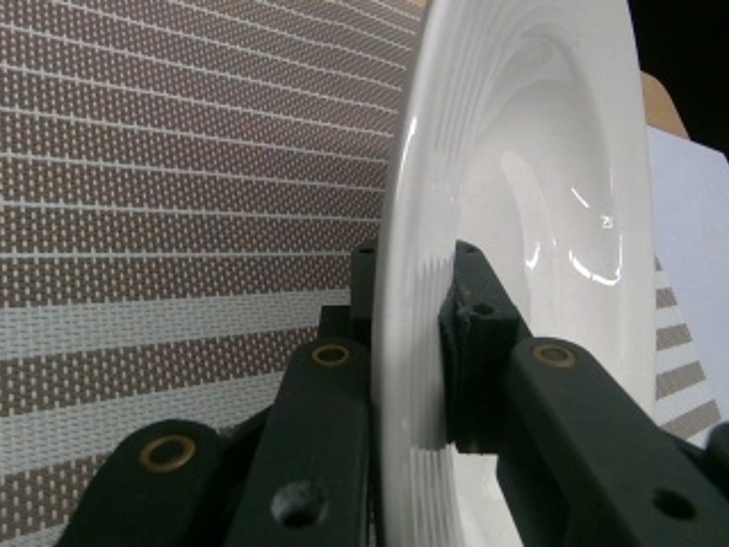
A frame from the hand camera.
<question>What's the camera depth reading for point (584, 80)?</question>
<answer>175 millimetres.</answer>
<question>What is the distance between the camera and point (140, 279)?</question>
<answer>124 millimetres.</answer>
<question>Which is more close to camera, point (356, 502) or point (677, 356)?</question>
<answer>Point (356, 502).</answer>
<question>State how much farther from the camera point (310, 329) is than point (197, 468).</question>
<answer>92 millimetres.</answer>
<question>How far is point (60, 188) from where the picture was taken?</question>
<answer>121 millimetres.</answer>
